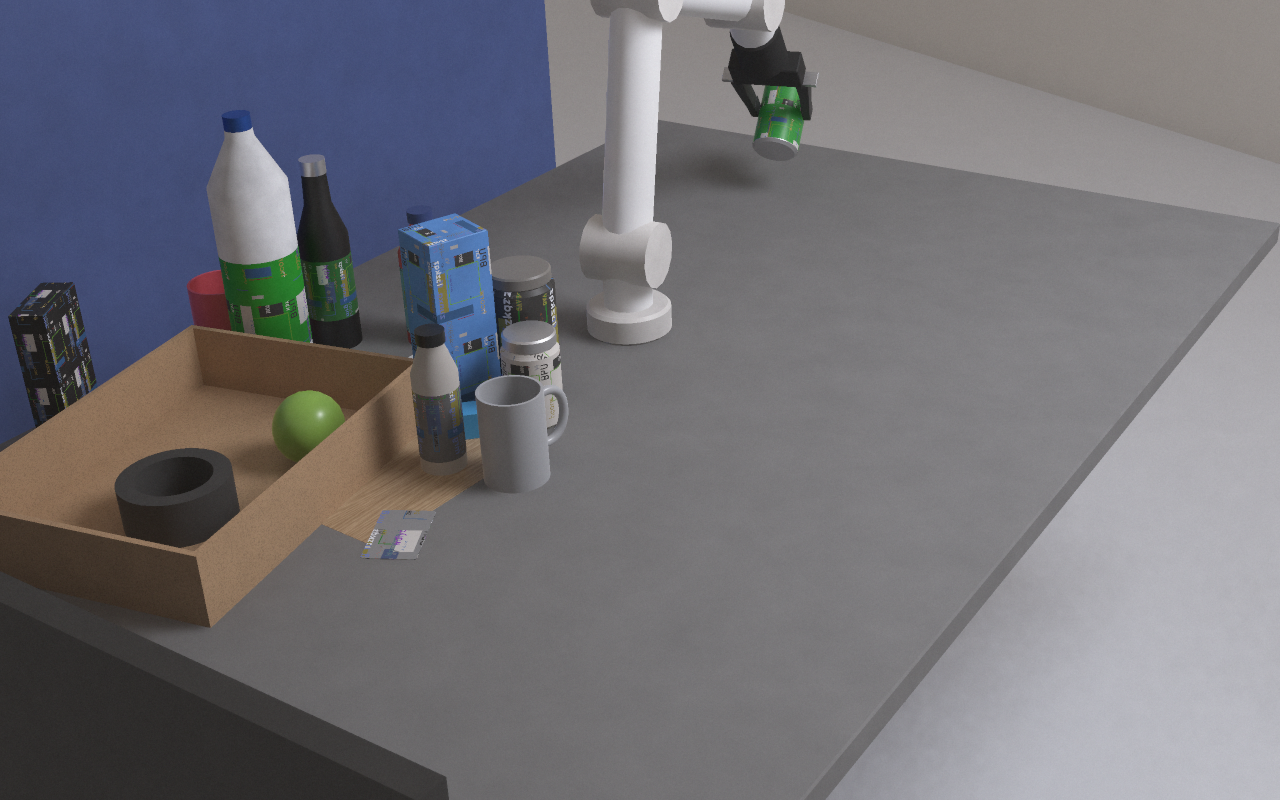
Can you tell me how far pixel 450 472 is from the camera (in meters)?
1.613

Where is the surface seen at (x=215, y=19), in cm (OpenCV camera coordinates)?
(-56.6, -50.7, 210.6)

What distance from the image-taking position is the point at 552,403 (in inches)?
65.92

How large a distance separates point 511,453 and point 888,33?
458.7 cm

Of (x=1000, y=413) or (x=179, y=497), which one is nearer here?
(x=179, y=497)

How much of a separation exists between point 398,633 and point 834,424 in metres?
0.543

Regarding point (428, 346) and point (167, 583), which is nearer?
point (167, 583)

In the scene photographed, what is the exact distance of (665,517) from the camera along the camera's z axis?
1.524 metres

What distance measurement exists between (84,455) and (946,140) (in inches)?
142.47

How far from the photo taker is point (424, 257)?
64.12 inches

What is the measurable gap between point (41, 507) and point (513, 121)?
1305mm

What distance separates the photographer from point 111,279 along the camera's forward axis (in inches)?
81.21

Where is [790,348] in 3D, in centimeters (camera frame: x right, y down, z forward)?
(17.6, -6.0, 184.2)

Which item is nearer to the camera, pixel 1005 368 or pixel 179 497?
pixel 179 497

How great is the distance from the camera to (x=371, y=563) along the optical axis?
58.02 inches

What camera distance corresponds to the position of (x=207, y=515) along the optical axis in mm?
1506

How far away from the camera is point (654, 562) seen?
4.775 feet
